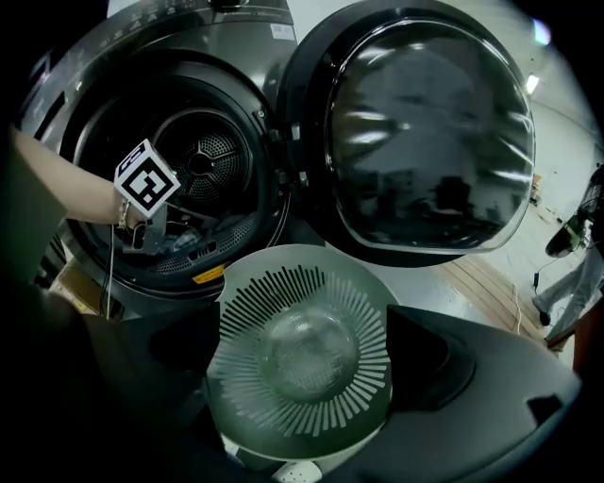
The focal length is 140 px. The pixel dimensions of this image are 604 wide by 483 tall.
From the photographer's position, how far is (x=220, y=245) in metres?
0.30

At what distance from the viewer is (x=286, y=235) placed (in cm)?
32.5

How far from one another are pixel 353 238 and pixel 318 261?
12.5 cm

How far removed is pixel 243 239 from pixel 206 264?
0.11 metres

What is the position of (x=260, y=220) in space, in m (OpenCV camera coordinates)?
(-0.084, -0.040, 0.289)

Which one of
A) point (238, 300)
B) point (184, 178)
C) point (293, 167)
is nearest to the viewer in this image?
point (293, 167)

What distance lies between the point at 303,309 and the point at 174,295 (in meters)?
0.38

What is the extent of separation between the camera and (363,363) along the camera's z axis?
10.00 inches

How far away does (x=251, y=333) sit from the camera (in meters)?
0.35

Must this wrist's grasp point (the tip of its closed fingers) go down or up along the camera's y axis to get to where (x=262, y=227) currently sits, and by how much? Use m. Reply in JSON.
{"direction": "up", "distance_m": 0.078}

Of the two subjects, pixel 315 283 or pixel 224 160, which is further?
pixel 224 160

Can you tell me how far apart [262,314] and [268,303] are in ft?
0.14

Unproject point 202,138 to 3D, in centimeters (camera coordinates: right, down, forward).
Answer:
(-41.8, -42.7, 45.4)

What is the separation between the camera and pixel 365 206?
17.2cm

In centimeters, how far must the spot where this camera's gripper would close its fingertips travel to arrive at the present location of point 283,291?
30.5

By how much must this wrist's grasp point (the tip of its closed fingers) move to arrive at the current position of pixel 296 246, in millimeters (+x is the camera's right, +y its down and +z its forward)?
(-3, -38, 184)

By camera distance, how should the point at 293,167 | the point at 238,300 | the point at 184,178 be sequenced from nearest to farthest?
1. the point at 293,167
2. the point at 238,300
3. the point at 184,178

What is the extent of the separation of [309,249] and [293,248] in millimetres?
32

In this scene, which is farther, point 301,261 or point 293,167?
point 301,261

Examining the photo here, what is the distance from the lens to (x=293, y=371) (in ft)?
1.09

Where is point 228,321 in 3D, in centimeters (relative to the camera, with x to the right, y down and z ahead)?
(-17.2, 19.4, 29.0)

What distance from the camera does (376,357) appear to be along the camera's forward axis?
20.4cm

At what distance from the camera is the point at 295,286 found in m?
0.38

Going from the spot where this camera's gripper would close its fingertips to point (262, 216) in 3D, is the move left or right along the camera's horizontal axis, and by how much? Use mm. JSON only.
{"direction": "left", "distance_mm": 73}

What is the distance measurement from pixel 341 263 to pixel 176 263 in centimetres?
37.3

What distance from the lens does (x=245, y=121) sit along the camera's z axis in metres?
0.18

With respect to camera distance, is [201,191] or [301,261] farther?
[201,191]
